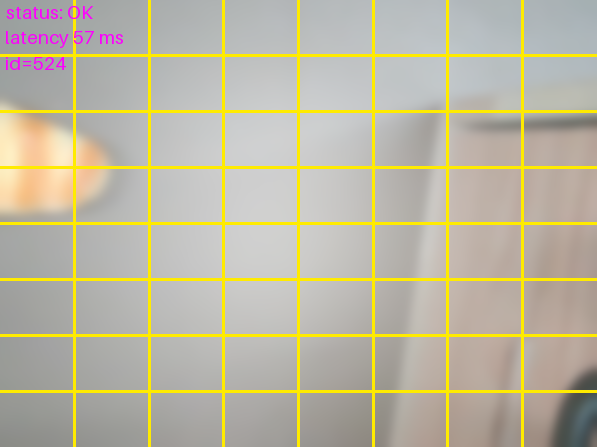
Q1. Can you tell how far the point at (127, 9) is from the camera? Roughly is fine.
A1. 46 centimetres

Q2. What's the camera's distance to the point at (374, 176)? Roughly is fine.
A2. 49 centimetres

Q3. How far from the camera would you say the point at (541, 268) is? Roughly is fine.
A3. 34 centimetres

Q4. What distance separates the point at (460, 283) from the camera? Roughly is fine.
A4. 43 centimetres

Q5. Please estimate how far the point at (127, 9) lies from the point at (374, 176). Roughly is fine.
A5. 16 centimetres

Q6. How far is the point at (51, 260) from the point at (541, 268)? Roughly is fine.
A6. 27 centimetres

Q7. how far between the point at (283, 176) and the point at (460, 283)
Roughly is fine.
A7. 12 centimetres

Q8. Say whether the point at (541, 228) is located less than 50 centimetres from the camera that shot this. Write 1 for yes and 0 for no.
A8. 1

